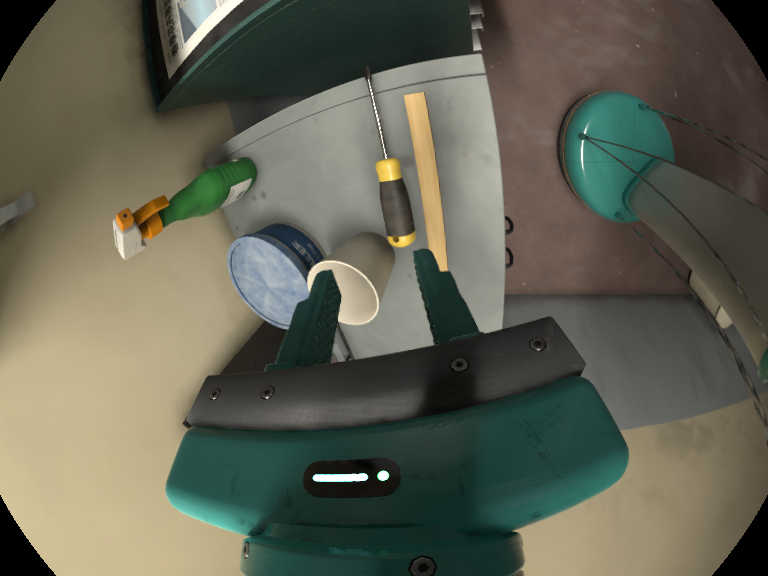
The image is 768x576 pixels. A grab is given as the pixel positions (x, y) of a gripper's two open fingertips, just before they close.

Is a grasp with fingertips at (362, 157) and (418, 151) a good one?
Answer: Yes

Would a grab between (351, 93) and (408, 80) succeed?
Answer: No

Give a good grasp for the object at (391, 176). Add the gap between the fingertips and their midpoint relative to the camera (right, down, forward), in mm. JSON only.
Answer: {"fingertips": [[370, 157], [407, 150]], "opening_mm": 43, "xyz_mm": [5, -148, 265]}

